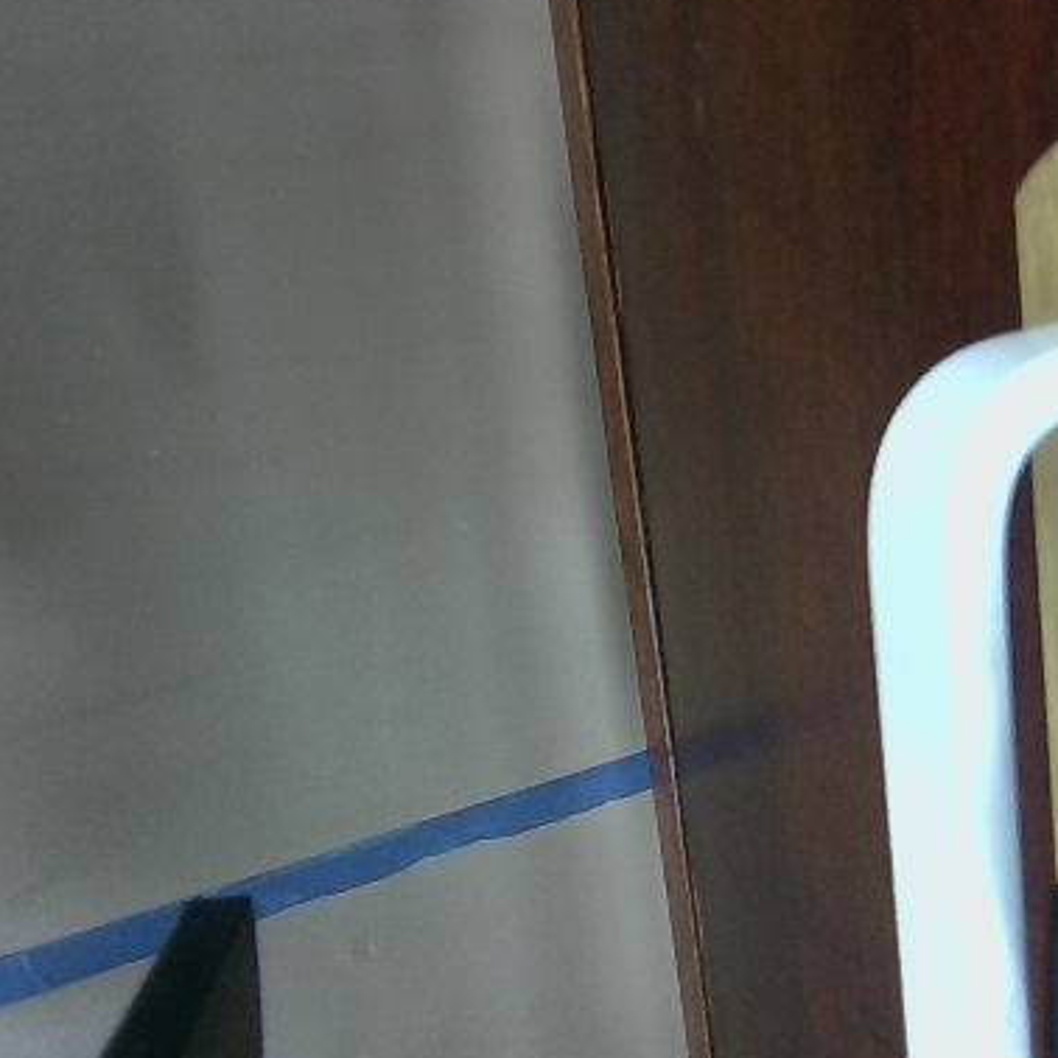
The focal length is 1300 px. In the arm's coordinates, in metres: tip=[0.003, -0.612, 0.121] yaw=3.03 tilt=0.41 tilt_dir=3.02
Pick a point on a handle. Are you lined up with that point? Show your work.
Handle: pixel (961, 438)
Where the gripper would land: (366, 665)
Gap right in the image ≈ 0.017 m
Gap up in the image ≈ 0.062 m
Image right, in the arm's axes = (cos(yaw), sin(yaw)) = (cos(3.03), sin(3.03)) = (-0.994, 0.111)
Image up, in the arm's axes = (-sin(yaw), cos(yaw)) = (-0.111, -0.994)
Move = gap right × image right + gap up × image up = 0.017 × (-0.994, 0.111) + 0.062 × (-0.111, -0.994) = (-0.024, -0.060) m
Target = tip + move = (0.003, -0.612) + (-0.024, -0.060) = (-0.021, -0.672) m
Length of the move = √((-0.024)² + (-0.060)²) = 0.065 m
Lined up (within 0.02 m)? 0.065 ≥ 0.02, so no
